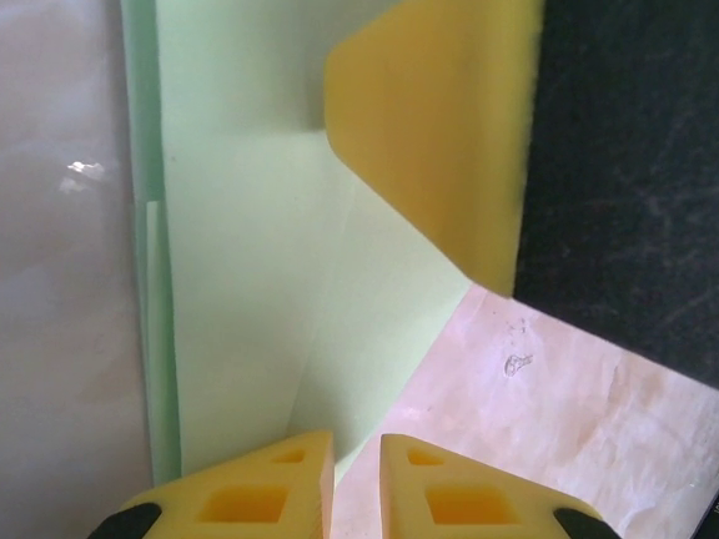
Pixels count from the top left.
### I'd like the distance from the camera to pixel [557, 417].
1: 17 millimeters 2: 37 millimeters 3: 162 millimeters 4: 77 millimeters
3

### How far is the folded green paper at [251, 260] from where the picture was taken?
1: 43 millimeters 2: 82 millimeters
2

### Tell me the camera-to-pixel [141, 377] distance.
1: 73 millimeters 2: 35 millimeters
1

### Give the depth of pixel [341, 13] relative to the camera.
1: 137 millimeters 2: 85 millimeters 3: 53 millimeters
2

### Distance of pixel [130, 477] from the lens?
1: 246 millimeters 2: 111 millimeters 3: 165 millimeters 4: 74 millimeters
4

